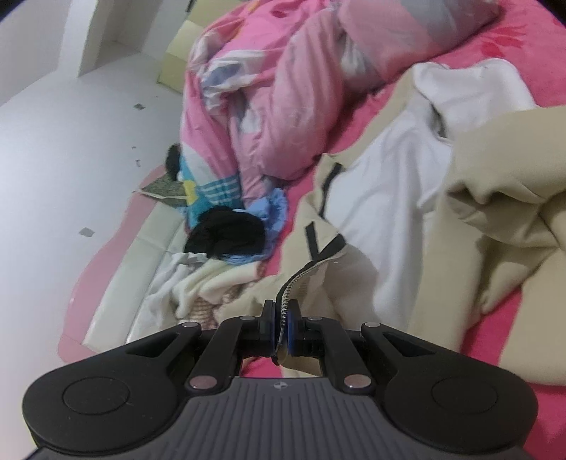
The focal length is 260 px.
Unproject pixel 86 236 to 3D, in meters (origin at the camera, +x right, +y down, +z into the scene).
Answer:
(-1.046, -0.026, 1.128)

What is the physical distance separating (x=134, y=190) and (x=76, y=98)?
1.092 meters

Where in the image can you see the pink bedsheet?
(531, 42)

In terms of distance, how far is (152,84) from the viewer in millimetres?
1836

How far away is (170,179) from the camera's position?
1371 millimetres

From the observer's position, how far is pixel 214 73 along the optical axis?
678mm

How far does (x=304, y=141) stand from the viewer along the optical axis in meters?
0.630

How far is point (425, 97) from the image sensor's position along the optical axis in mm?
303

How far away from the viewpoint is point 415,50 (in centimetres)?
37.9

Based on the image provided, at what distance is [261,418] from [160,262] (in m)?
1.368

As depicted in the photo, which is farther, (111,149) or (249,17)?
(111,149)

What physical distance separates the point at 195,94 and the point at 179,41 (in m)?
1.526

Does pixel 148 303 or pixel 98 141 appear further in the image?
pixel 98 141

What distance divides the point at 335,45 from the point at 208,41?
0.481 metres

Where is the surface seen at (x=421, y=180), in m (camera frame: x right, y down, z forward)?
(0.170, -0.074, 0.288)

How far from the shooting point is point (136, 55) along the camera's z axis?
1858 mm

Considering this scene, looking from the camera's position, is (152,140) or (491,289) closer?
(491,289)

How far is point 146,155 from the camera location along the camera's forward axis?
1.550m
